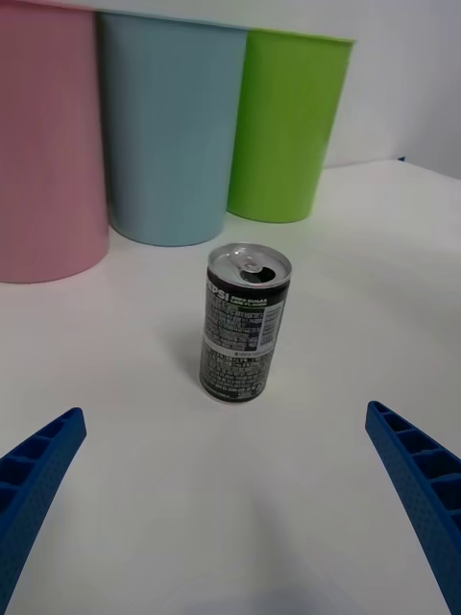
Question: In this picture, how far from the camera is the light blue bin at (169, 134)?
Answer: roughly 14.8 inches

Question: How far is the can at (242, 322) from me, looking through this camera?
Answer: roughly 8.9 inches

Question: How far off is the can at (242, 322) from point (222, 409)?
Answer: roughly 2.9 inches

Question: Report the point-to-point distance between the light blue bin at (169, 134) and point (252, 323).
Answer: roughly 9.8 inches

Question: Would you say point (252, 323) lies more than 6 inches from where the camera is? (yes/no)
Answer: yes

Question: Work out whether point (198, 532) or point (422, 161) is the more distant one.
Answer: point (422, 161)

